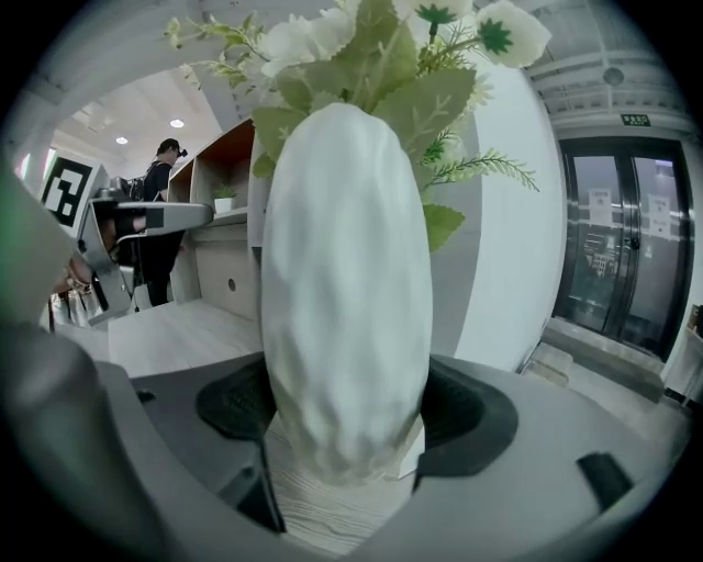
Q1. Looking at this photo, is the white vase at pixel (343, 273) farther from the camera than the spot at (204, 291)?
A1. no

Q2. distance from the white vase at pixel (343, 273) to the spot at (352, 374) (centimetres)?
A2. approximately 3.2 centimeters

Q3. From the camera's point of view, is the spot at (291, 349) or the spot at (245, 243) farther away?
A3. the spot at (245, 243)

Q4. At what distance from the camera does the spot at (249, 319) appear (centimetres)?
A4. approximately 51.6 centimeters

